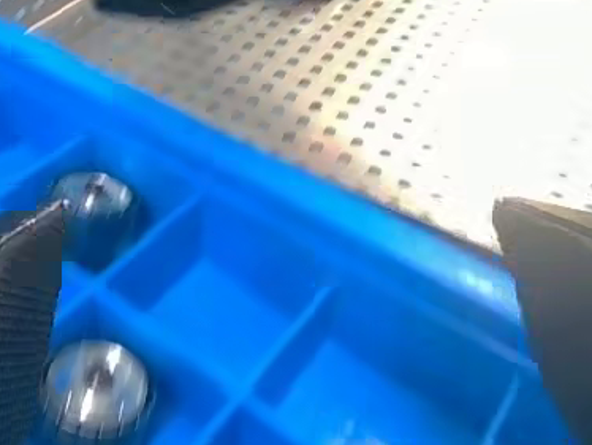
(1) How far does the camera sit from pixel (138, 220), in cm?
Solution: 23.9 cm
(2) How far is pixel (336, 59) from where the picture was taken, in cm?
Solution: 36.4 cm
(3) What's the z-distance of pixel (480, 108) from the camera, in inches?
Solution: 13.4 in
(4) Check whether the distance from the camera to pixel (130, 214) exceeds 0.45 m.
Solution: No
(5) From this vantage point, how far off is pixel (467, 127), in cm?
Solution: 32.7 cm
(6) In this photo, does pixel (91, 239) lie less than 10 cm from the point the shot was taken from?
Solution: No
